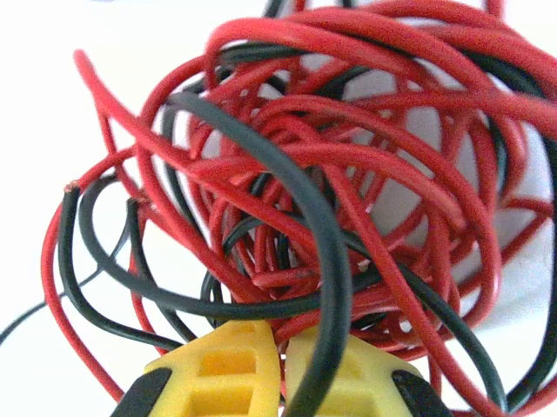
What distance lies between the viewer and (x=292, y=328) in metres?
0.08

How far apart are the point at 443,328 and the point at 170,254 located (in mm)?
95

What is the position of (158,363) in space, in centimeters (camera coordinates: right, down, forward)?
(-2.3, 3.0, 6.6)

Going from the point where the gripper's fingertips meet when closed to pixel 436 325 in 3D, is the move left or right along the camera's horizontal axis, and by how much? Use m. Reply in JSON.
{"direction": "right", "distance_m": 0.039}

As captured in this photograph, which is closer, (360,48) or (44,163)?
(360,48)

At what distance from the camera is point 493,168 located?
0.08 meters

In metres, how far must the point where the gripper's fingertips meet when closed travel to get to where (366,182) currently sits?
0.05

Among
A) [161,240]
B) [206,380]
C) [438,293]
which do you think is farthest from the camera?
[161,240]

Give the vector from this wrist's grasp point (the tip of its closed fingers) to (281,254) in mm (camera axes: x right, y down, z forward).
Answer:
(0, -20, 7)

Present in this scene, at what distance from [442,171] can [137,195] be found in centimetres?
8.3

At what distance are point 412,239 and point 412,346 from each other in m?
0.03

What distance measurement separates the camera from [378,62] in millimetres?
68

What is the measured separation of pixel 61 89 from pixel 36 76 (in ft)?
0.04

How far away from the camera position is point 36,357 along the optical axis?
18.6 cm

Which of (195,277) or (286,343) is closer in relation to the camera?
(286,343)

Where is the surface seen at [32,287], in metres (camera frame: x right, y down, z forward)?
(-0.118, 0.038, 0.163)

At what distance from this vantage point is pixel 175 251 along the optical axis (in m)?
0.13

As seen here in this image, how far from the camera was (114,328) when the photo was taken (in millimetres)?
99

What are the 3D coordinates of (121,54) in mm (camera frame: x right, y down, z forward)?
(-48, -47, 104)

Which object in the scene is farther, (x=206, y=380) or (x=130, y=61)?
(x=130, y=61)

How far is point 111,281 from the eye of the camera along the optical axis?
14.3 cm

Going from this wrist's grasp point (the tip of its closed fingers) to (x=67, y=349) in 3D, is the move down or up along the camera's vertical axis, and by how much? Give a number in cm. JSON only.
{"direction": "down", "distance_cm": 3.9}

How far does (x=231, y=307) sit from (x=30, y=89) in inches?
4.33

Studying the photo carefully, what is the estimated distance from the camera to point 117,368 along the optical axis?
0.540 ft

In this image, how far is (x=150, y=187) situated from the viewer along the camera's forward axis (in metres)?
0.08

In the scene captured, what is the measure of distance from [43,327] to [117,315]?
55mm

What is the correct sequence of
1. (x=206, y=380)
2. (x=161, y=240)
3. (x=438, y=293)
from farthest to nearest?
(x=161, y=240) → (x=438, y=293) → (x=206, y=380)
